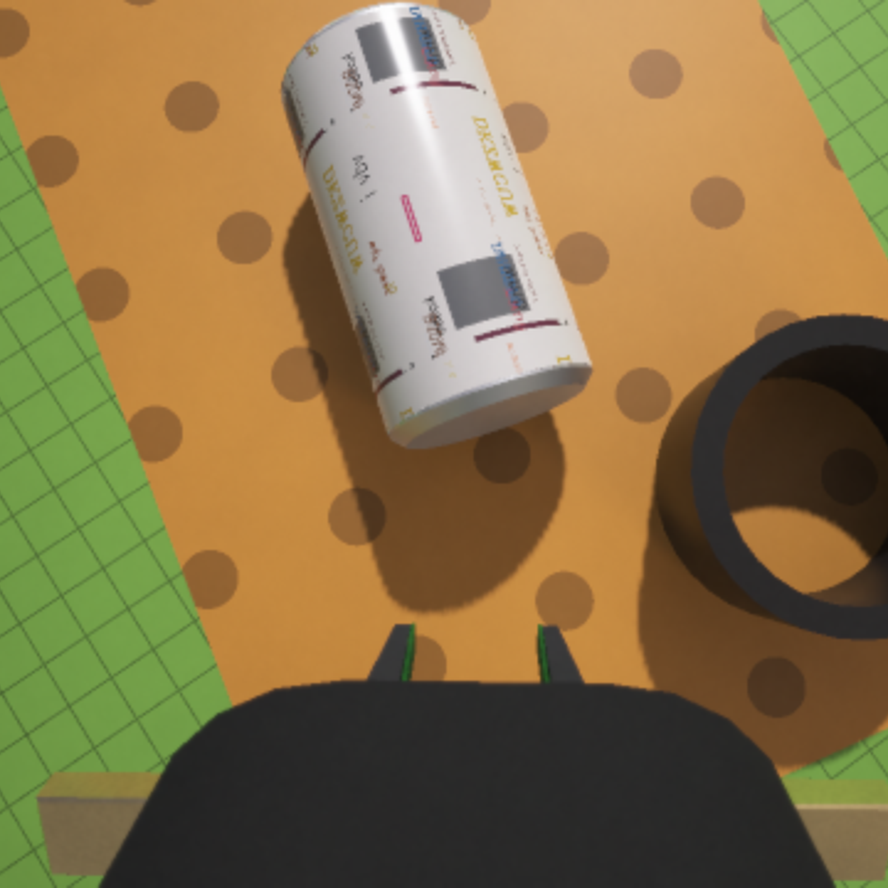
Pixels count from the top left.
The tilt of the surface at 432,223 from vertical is 88 degrees.
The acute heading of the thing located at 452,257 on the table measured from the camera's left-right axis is 72 degrees.
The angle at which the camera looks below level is 82 degrees.
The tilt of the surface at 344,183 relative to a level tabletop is 41 degrees.
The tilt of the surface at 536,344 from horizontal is 28 degrees.
